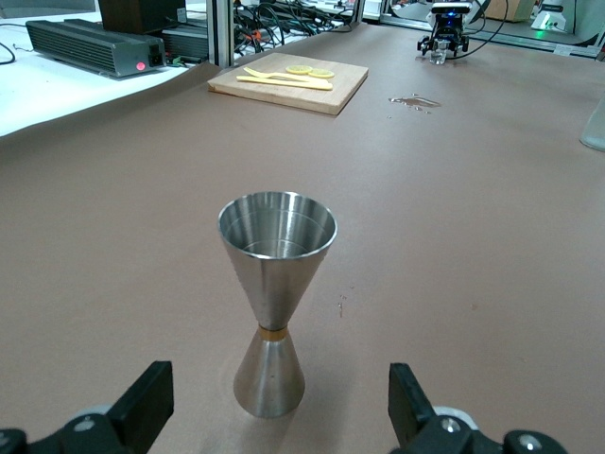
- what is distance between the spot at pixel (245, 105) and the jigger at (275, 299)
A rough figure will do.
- About 52 centimeters.
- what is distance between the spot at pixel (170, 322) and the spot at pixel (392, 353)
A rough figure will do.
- About 15 centimeters.
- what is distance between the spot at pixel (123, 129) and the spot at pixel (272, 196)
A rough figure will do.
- About 41 centimeters.
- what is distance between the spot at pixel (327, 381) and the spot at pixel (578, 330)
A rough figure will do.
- About 20 centimeters.
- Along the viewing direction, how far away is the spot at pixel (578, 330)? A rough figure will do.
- About 27 centimeters.
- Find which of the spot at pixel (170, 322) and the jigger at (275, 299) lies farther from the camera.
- The spot at pixel (170, 322).
